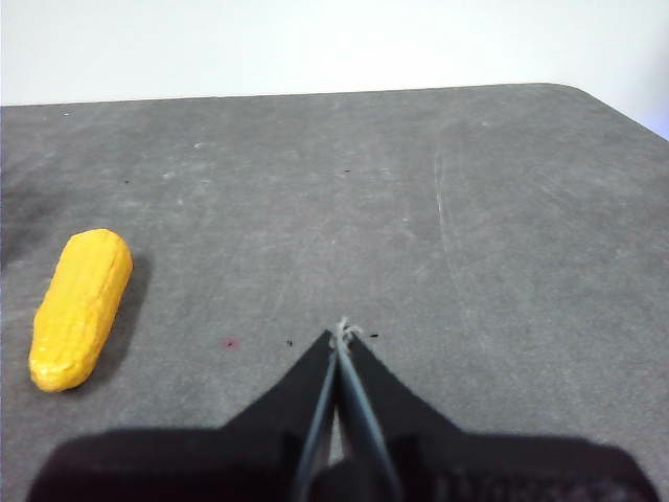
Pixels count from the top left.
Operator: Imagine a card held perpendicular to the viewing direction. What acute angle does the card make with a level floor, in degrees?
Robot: 55
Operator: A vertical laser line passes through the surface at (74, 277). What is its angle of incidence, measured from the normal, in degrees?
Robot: 3
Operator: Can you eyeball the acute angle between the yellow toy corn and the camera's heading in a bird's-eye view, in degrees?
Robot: 8
